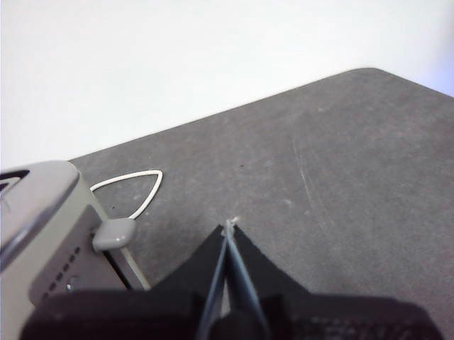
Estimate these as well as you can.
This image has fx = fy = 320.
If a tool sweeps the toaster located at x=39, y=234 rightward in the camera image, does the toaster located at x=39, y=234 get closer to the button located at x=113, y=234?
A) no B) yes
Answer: B)
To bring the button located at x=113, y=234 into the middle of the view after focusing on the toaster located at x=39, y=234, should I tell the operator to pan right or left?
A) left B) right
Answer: B)
